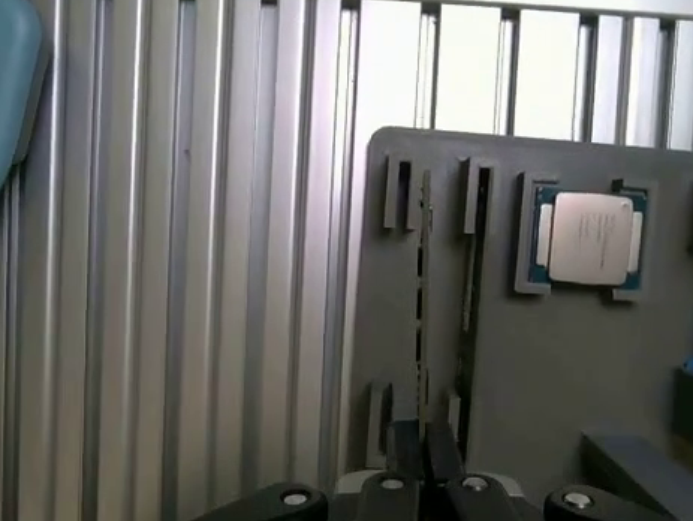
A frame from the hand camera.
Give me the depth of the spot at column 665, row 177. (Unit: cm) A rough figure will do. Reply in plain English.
28 cm.
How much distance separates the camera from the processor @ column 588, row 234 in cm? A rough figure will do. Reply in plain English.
Depth: 27 cm.
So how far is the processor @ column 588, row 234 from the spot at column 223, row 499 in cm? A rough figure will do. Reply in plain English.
Just about 22 cm.
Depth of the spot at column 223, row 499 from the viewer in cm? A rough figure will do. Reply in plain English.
The spot at column 223, row 499 sits about 30 cm away.
